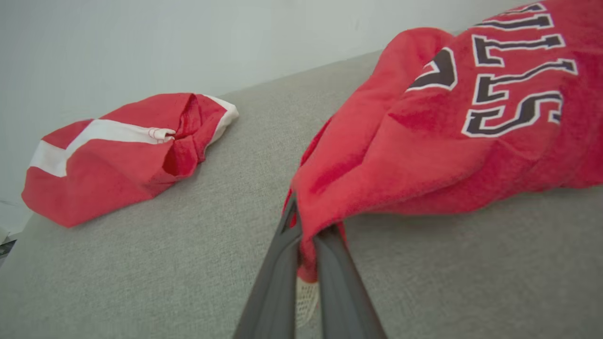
Along the viewing direction, how far away is the garment near (414, 141)? [cm]
Answer:
12.6cm.
What's the camera's distance to point (201, 122)? [cm]
Answer:
24.3cm.
How far is point (489, 309) from me, looking through this camera? [cm]
Answer:
11.5cm.
Can you tell how far point (393, 326) is from the camera? [cm]
Answer:
11.8cm.
Tell which is farther away: point (119, 279) or point (73, 49).
Answer:
Point (73, 49).
Find the real distance, not the image one, between the garment near (414, 141) and point (119, 279). [cm]
Answer:
21.6cm.
